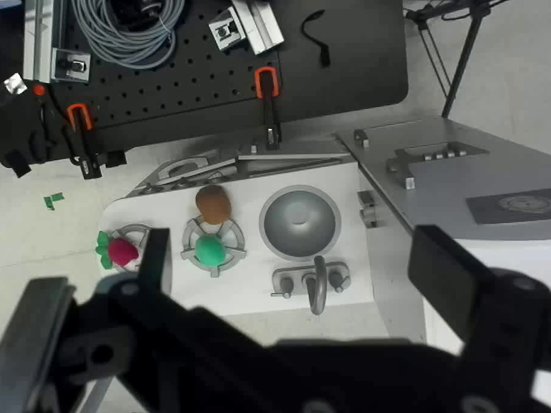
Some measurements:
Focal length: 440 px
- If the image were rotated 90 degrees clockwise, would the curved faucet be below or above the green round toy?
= below
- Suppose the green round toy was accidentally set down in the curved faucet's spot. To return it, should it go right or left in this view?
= left
